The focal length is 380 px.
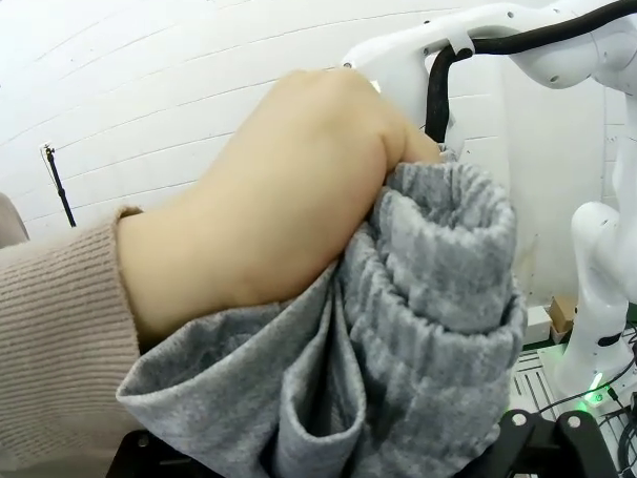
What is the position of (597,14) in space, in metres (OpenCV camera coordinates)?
(0.312, -0.253, 0.285)

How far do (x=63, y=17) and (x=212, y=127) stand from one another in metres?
1.11

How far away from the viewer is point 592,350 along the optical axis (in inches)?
22.75

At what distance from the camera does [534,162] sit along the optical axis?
146.7 centimetres

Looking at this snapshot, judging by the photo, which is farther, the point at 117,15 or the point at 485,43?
the point at 117,15

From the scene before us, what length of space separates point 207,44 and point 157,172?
2.252 feet

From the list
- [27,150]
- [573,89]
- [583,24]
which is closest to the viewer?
[583,24]

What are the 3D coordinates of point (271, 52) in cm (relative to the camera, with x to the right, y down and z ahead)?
(-20.0, -80.3, 149.1)

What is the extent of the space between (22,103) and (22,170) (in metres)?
0.44

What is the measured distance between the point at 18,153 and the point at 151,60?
3.848ft

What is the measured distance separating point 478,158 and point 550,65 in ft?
4.16

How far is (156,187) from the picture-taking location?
5.977ft

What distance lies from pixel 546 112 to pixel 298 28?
44.12 inches

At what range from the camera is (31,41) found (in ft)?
4.89

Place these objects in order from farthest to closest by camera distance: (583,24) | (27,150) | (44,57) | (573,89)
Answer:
(27,150) > (44,57) > (573,89) > (583,24)

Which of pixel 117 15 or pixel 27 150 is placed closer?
pixel 117 15

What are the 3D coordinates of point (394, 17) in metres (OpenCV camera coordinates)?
(0.318, -0.927, 1.381)

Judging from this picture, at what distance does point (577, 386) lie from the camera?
0.62m

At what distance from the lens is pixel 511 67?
132.3cm

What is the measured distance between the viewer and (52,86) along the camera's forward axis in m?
1.61

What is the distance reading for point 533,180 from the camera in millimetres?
1498

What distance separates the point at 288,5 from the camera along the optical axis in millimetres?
1396
